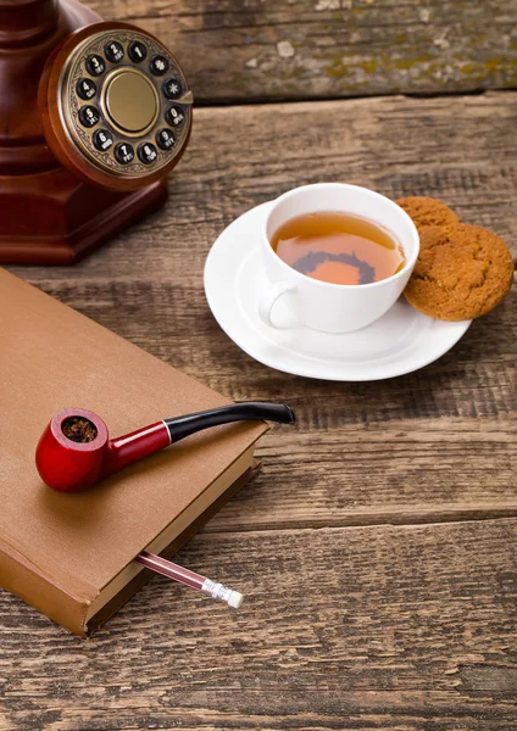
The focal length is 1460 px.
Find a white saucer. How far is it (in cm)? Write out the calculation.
Position in the image: (305, 344)
Endpoints: (205, 278), (427, 363)
Size in pixels = √((427 - 205)² + (363 - 278)²) = 238 px
Physical size ≈ 13.9 cm
Distance = focal length · physical size / size in pixels = 1460 · 13.9 / 238 = 85.3 cm
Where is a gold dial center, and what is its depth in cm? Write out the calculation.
Position in the image: (131, 101)
Endpoints: (123, 70), (138, 130)
Size in pixels = √((138 - 123)² + (130 - 70)²) = 62 px
Physical size ≈ 3.7 cm
Distance = focal length · physical size / size in pixels = 1460 · 3.7 / 62 = 87.1 cm
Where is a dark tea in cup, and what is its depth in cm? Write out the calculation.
Position in the image: (338, 247)
Endpoints: (271, 238), (405, 260)
Size in pixels = √((405 - 271)² + (260 - 238)²) = 136 px
Physical size ≈ 8.1 cm
Distance = focal length · physical size / size in pixels = 1460 · 8.1 / 136 = 87.0 cm
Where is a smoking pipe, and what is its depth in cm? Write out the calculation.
Position in the image: (101, 455)
Endpoints: (35, 462), (287, 406)
Size in pixels = √((287 - 35)² + (462 - 406)²) = 258 px
Physical size ≈ 13.0 cm
Distance = focal length · physical size / size in pixels = 1460 · 13.0 / 258 = 73.6 cm
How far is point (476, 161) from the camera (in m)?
1.01
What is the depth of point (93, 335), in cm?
82.2
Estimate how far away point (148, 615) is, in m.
0.76
